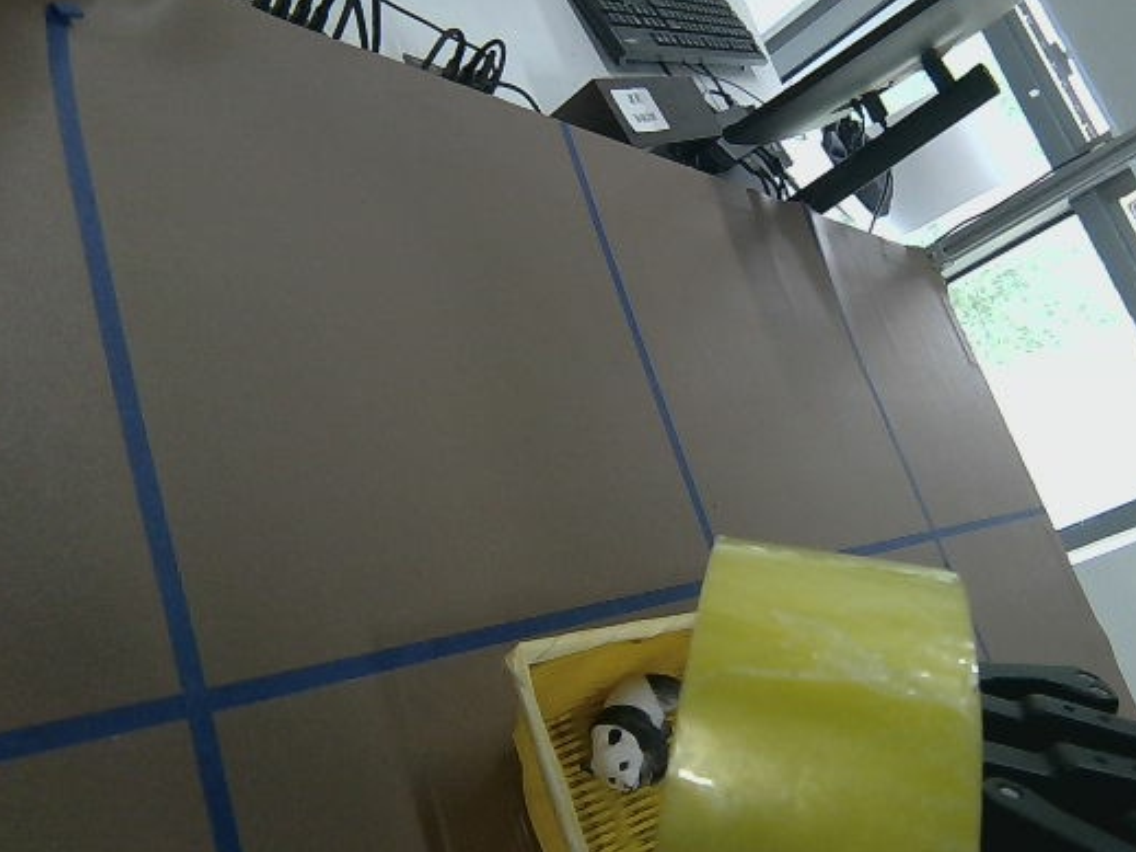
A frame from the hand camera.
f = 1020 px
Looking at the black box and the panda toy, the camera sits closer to the panda toy.
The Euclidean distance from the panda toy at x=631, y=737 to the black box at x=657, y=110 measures 72.9 cm.
